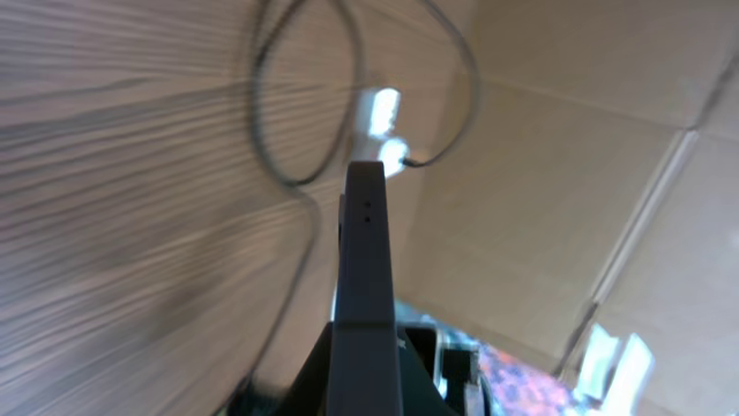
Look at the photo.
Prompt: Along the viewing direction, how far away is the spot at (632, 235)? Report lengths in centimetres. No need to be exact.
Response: Close to 73 centimetres.

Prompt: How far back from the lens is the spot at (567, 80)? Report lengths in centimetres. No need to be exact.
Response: Looks like 71 centimetres.

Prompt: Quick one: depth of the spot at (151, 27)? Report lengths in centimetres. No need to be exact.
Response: I'd estimate 21 centimetres.

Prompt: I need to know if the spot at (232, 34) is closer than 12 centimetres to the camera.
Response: no

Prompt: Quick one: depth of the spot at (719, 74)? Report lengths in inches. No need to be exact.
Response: Its depth is about 24 inches.

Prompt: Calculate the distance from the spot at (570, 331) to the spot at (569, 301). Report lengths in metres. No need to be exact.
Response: Around 0.07 metres, point to point.

